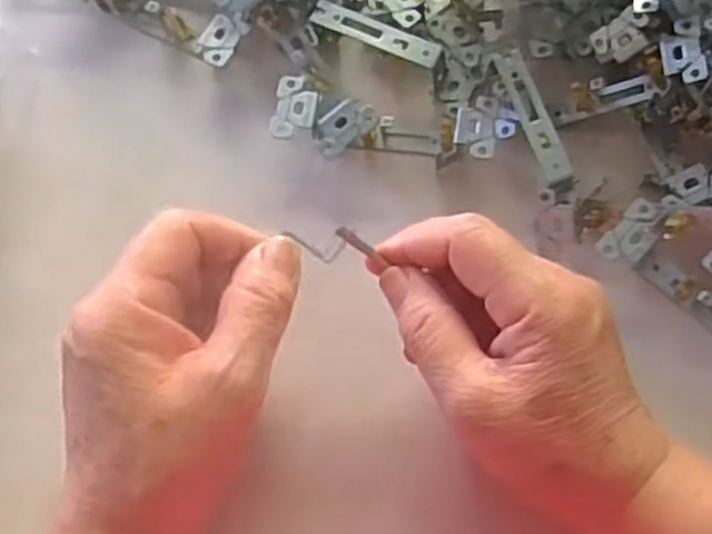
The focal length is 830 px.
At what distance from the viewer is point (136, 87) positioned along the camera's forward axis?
17.88 inches

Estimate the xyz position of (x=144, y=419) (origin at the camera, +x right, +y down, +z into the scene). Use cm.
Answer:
(-7.0, 5.2, 31.0)

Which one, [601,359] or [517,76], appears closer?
[601,359]

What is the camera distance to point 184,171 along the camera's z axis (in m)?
0.433

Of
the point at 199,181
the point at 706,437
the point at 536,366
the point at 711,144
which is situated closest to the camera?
the point at 536,366

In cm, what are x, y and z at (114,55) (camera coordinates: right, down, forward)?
(-12.1, -11.0, 46.4)

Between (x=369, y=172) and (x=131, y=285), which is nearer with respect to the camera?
(x=131, y=285)

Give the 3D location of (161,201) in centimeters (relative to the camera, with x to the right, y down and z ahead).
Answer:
(-9.0, -3.2, 43.0)

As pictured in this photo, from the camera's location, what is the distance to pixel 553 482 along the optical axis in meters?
0.294

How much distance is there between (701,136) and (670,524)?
189 mm

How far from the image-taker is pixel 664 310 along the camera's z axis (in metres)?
0.368

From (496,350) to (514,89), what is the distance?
5.48 inches

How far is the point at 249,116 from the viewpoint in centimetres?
43.7

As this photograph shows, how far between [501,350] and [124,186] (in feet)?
0.719

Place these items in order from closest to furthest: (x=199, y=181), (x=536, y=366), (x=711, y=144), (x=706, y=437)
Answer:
1. (x=536, y=366)
2. (x=706, y=437)
3. (x=711, y=144)
4. (x=199, y=181)

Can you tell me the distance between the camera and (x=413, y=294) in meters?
0.326

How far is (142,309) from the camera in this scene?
317mm

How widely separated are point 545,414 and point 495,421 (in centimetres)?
1.8

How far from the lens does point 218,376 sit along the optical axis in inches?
12.12

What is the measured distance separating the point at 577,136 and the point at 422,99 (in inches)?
3.21

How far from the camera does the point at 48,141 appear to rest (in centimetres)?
45.1

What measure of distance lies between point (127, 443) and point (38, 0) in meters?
0.279

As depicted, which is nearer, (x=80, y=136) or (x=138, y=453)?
(x=138, y=453)
